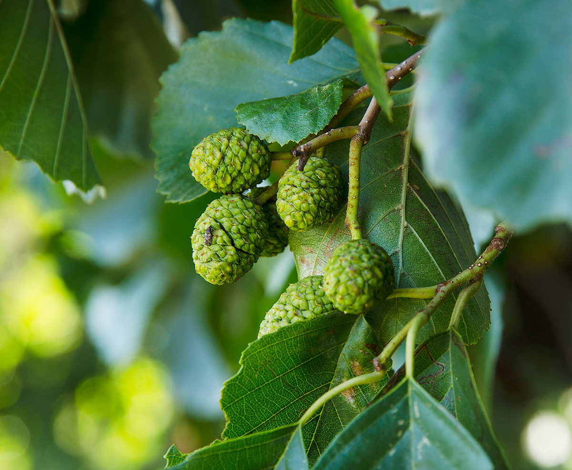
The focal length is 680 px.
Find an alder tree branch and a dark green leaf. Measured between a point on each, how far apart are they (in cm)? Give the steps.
Alder tree branch: pixel (421, 320), depth ≈ 14.1 cm
Dark green leaf: pixel (400, 229), depth ≈ 16.1 cm
Gap across the image ≈ 1.9 cm
Depth gap = 16.1 − 14.1 = 2.0 cm
Total distance = √(gap across the image² + depth gap²) = √(1.9² + 2.0²) = 2.8 cm
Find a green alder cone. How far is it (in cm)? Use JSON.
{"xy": [229, 238], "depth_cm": 15.6}
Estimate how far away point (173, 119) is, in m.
0.20
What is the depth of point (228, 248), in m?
0.16
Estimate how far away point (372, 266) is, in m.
0.14
